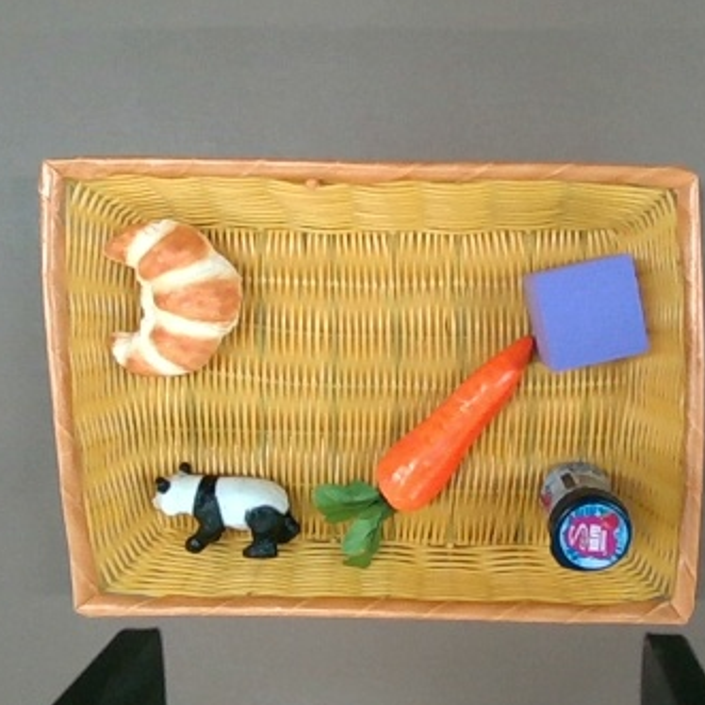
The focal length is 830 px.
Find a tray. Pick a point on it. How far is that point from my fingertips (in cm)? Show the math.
Where the fingertips would meet: pixel (402, 683), depth ~ 16.4 cm
Tray: pixel (384, 182), depth ~ 49.6 cm
Forward = object depth - fingertip depth = 49.6 - 16.4 = 33.2 cm
Right of the fingertips ~ -3.1 cm
Down from the fingertips ~ -17.6 cm
Total distance = sqrt(forward**2 + right**2 + down**2) = sqrt(33.2**2 + (-3.1)**2 + (-17.6)**2) = 37.7 cm
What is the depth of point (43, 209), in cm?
48.9
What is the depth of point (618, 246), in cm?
54.7
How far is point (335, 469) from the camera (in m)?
0.572
